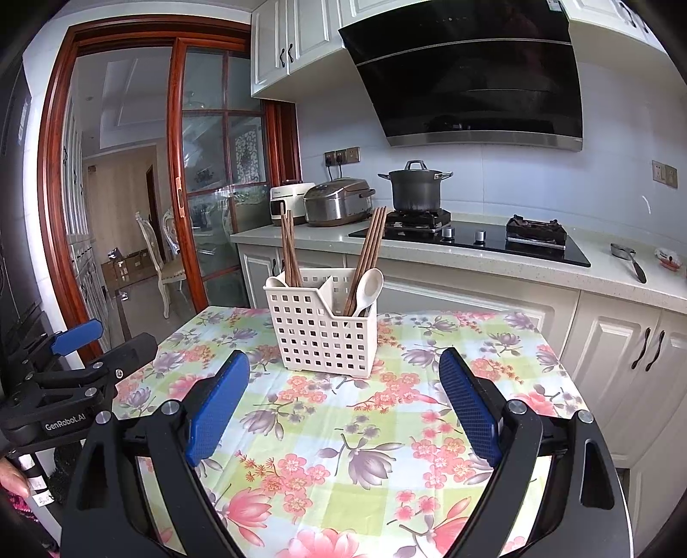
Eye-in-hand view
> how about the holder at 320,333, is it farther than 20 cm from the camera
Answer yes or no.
yes
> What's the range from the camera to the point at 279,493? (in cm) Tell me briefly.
The point at 279,493 appears at a camera distance of 20.4 cm.
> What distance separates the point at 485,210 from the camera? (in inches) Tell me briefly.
The point at 485,210 appears at a camera distance of 41.4 in.
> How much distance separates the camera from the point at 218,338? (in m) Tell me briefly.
The depth of the point at 218,338 is 0.512 m.
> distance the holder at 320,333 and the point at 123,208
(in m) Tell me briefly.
The distance of the holder at 320,333 from the point at 123,208 is about 6.010 m.
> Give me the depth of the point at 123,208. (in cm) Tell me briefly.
In this image, the depth of the point at 123,208 is roughly 389.7 cm.
